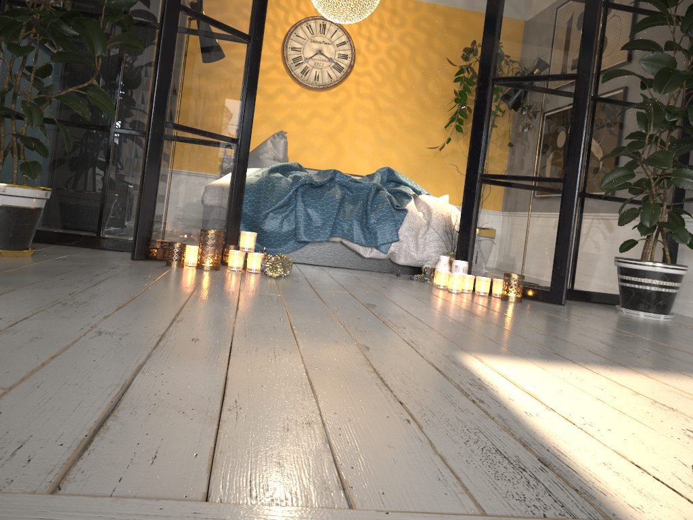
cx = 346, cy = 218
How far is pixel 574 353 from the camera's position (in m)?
1.81

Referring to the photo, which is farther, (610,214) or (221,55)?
(610,214)

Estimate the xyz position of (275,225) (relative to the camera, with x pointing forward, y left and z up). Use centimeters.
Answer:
(367, 44, -4)

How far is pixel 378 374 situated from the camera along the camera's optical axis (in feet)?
4.18

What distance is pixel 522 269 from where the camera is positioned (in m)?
3.25

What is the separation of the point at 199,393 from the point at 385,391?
35 centimetres

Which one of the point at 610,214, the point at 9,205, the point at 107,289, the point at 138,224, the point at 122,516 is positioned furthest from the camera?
the point at 610,214

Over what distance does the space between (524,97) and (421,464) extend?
9.33 ft

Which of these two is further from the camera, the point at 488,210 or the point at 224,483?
the point at 488,210

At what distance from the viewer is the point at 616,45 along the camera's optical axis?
3.60 m

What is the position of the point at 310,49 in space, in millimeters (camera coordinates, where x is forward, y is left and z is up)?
(5924, 358, 1681)

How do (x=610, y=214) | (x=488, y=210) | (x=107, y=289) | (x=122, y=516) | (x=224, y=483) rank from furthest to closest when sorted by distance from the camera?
(x=610, y=214) > (x=488, y=210) > (x=107, y=289) > (x=224, y=483) > (x=122, y=516)

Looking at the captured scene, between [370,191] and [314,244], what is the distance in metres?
0.50

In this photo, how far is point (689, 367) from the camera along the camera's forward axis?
1.80m

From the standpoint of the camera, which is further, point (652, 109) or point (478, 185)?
point (478, 185)

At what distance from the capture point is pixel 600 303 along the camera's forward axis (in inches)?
142

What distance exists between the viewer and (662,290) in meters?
3.09

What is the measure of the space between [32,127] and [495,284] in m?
2.30

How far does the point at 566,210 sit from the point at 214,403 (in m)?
2.58

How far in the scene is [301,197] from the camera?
372cm

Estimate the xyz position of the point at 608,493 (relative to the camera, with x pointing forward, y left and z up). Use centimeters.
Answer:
(79, -35, -36)

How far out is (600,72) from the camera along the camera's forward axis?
3.59 meters

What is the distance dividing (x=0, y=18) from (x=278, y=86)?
12.4 feet
